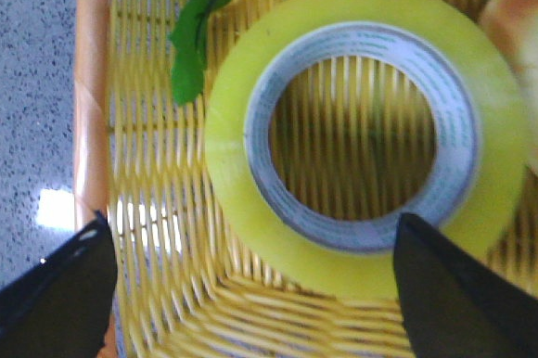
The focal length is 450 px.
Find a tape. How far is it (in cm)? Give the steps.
Location: (399, 26)
Opposite edges: (220, 203), (507, 70)
Apparent span = sqrt((507 - 220)^2 + (203 - 70)^2) = 316 px
Physical span ≈ 11.4 cm
Distance = focal length * physical span / apparent span = 450 * 11.4 / 316 = 16.2 cm
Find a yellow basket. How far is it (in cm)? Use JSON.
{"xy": [197, 295], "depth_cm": 20.1}
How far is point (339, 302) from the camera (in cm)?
19.6
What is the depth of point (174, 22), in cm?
20.9
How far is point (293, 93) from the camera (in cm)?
21.9
